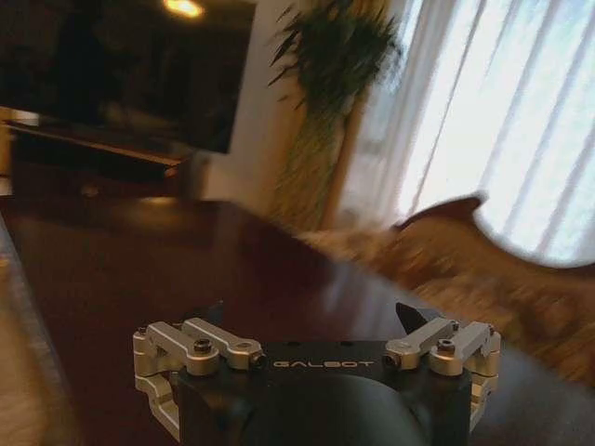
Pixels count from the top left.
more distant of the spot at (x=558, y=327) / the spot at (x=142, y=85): The spot at (x=142, y=85)
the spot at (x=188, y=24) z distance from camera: 207 centimetres
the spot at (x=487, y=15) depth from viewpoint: 203 centimetres
